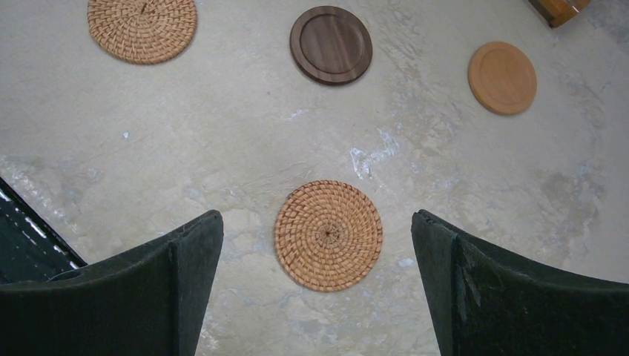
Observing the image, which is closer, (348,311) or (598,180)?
(348,311)

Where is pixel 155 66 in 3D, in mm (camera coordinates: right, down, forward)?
(-159, -113, 308)

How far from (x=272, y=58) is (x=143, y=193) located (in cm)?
18.1

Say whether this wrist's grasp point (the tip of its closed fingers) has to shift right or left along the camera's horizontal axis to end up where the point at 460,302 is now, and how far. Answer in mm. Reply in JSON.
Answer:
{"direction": "right", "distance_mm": 45}

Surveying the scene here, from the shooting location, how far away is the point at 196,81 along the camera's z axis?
31.3 centimetres

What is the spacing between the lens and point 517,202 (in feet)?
1.190

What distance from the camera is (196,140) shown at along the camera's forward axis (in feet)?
1.003

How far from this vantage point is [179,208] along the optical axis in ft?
0.966

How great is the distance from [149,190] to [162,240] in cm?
21.4

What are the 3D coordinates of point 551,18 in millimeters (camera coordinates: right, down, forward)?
(289, -207, 399)

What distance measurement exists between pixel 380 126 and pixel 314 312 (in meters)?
0.200

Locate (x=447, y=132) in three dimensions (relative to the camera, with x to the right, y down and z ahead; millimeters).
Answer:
(142, -57, 358)

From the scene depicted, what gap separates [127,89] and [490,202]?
390mm

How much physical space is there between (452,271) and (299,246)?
213mm

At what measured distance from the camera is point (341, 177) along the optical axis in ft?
1.076

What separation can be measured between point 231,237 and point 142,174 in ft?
0.325

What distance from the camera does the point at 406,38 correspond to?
365 millimetres

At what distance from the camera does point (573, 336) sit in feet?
0.187

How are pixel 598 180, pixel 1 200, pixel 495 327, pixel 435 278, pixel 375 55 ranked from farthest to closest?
pixel 598 180 → pixel 375 55 → pixel 1 200 → pixel 435 278 → pixel 495 327

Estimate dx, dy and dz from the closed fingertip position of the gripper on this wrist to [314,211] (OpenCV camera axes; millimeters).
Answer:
(-4, 12, 164)

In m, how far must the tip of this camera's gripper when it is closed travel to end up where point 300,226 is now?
0.162

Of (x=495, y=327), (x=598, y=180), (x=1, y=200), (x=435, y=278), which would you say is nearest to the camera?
(x=495, y=327)

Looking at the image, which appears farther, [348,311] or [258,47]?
[258,47]

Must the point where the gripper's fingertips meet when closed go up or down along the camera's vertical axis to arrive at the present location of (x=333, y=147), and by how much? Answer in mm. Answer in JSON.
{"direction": "up", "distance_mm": 51}

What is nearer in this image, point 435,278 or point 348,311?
point 435,278

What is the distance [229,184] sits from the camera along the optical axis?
0.306m

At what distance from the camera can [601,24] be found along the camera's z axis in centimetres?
42.6
